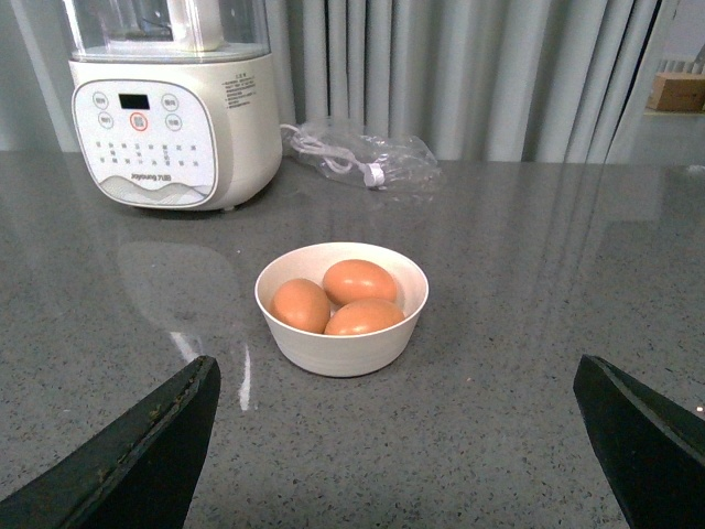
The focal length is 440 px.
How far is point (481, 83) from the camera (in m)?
0.67
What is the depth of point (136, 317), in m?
0.34
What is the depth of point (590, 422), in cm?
9.5
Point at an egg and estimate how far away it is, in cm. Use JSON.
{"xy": [370, 314], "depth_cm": 27.6}
